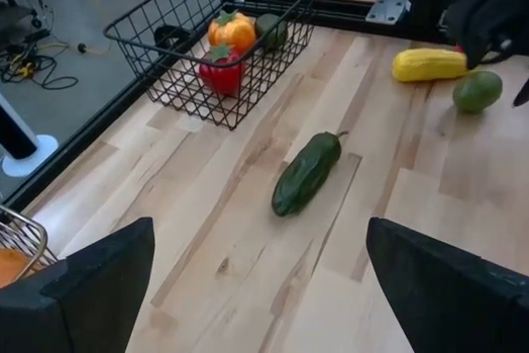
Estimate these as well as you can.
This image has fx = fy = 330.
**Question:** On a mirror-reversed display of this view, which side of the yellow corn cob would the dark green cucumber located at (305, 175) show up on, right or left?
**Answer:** right

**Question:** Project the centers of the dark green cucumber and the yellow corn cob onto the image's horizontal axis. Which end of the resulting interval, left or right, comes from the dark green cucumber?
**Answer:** left

